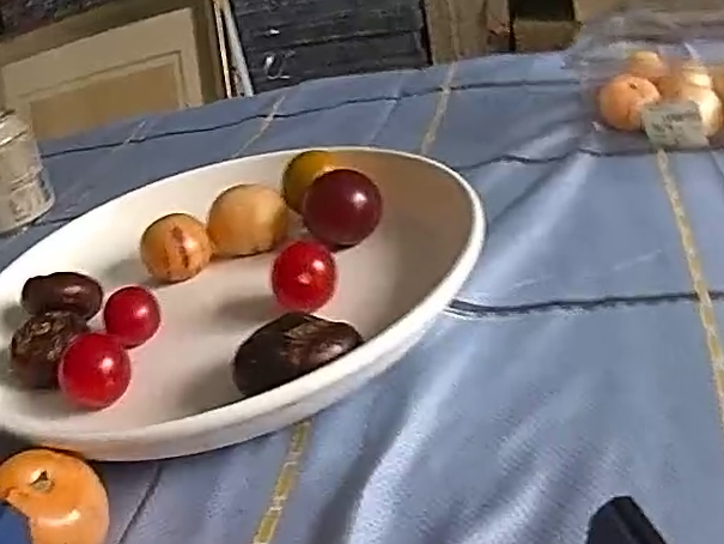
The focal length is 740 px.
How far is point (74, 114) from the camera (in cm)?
151.1
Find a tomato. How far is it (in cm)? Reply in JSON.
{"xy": [95, 370], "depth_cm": 28.7}
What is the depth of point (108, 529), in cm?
23.3
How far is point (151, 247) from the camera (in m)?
0.38
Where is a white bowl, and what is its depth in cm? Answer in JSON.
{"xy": [182, 381], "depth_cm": 30.4}
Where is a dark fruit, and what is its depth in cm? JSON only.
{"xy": [294, 344], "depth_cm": 25.9}
